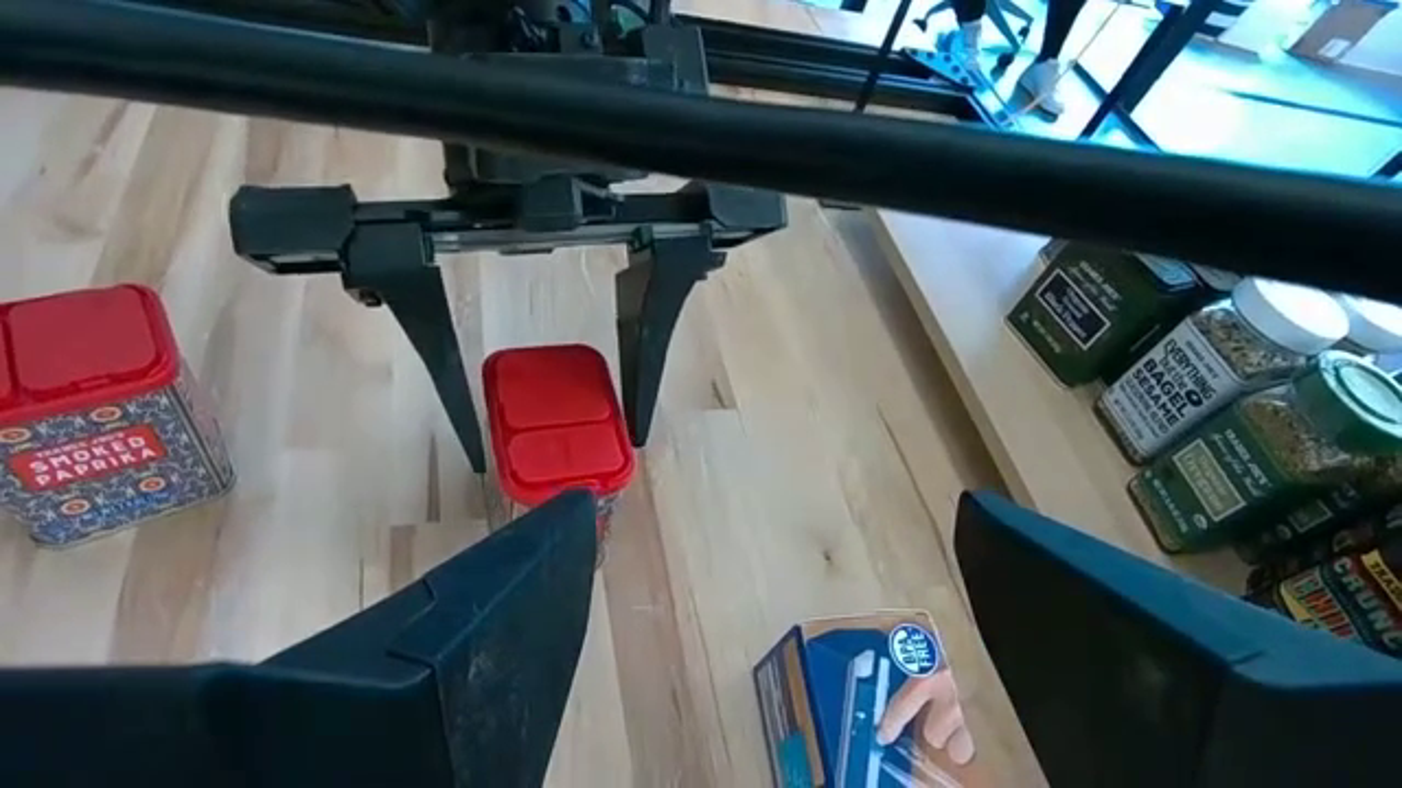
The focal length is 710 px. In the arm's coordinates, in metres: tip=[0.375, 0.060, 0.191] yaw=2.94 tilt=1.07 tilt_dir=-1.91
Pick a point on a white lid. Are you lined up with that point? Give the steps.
White lid: pixel (1297, 316)
Going straight down, the gripper lands at: (607, 785)
Error right in the image ≈ 0.263 m
Error up in the image ≈ 0.166 m
Image right, in the arm's axes = (cos(yaw), sin(yaw)) = (cos(2.94), sin(2.94)) = (-0.980, 0.200)
Image up, in the arm's axes = (-sin(yaw), cos(yaw)) = (-0.200, -0.980)
Move = error right · image right + error up · image up = 0.263 · (-0.980, 0.200) + 0.166 · (-0.200, -0.980) = (-0.291, -0.110) m
Target = tip + move = (0.375, 0.060) + (-0.291, -0.110) = (0.084, -0.050) m
Distance to move = √((-0.291)² + (-0.110)²) = 0.311 m
Lined up (within 0.02 m)? 0.311 ≥ 0.02, so no
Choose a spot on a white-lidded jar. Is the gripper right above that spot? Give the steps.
White-lidded jar: pixel (1249, 340)
Going straight down, the gripper lands at: (607, 785)
Error right in the image ≈ 0.257 m
Error up in the image ≈ 0.167 m
Image right, in the arm's axes = (cos(yaw), sin(yaw)) = (cos(2.94), sin(2.94)) = (-0.980, 0.200)
Image up, in the arm's axes = (-sin(yaw), cos(yaw)) = (-0.200, -0.980)
Move = error right · image right + error up · image up = 0.257 · (-0.980, 0.200) + 0.167 · (-0.200, -0.980) = (-0.285, -0.112) m
Target = tip + move = (0.375, 0.060) + (-0.285, -0.112) = (0.090, -0.052) m
Distance to move = √((-0.285)² + (-0.112)²) = 0.306 m
Lined up (within 0.02 m)? 0.306 ≥ 0.02, so no
